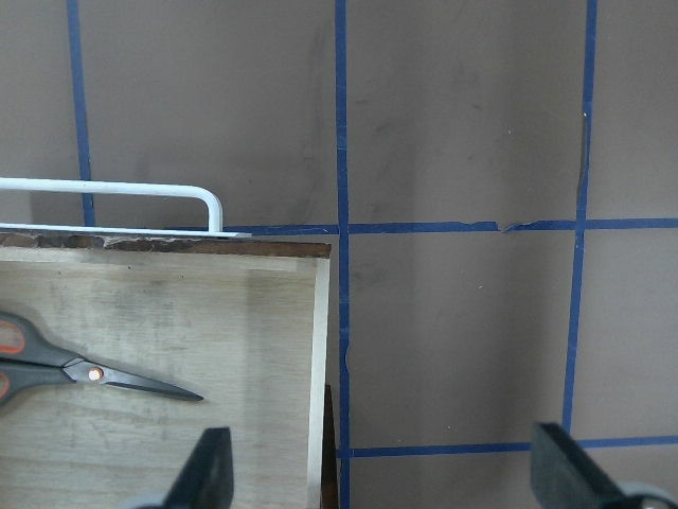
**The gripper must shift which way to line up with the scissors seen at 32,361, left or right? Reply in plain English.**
To reach the scissors seen at 32,361, the hand has to go left.

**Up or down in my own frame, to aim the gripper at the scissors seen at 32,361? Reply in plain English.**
For pointing at the scissors seen at 32,361, the required vertical shift in gripper coordinates is down.

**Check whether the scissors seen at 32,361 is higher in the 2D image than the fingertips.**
Yes.

